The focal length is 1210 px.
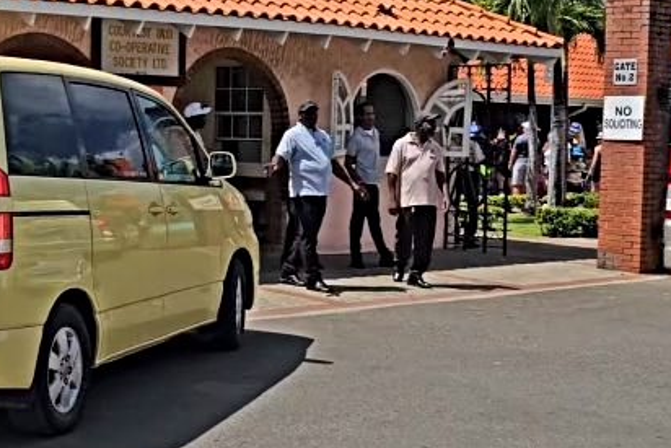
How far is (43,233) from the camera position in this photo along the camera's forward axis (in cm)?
557

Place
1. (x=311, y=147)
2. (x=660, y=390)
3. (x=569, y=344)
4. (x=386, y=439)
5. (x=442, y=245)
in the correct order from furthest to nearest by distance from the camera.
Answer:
(x=442, y=245)
(x=311, y=147)
(x=569, y=344)
(x=660, y=390)
(x=386, y=439)

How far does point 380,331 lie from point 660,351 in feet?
6.85

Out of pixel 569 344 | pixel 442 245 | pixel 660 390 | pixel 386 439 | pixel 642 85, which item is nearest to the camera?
pixel 386 439

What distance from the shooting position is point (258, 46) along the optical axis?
43.9 ft

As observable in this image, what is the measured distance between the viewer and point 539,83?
114ft

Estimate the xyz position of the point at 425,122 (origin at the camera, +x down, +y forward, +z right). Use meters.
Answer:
(-0.97, 11.63, 0.87)

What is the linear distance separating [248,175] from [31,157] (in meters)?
9.17

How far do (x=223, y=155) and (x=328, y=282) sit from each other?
13.9 feet

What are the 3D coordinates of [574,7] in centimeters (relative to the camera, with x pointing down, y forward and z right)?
(-411, 2281, 453)

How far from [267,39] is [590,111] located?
2549 centimetres

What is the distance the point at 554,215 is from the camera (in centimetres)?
1835

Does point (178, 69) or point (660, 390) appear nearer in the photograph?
point (660, 390)

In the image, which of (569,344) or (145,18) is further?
(145,18)

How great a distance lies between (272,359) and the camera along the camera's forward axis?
8149mm

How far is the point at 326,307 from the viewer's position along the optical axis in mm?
10498

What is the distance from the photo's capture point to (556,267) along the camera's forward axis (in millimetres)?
14092

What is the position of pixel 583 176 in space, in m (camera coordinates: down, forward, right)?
(-1.09, 27.85, 5.74)

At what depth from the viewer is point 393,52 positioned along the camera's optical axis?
1455 centimetres

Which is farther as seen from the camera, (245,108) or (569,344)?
(245,108)

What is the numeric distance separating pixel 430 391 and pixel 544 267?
7.12 meters

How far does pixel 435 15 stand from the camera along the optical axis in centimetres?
1508

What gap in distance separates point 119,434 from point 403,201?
6.03 m
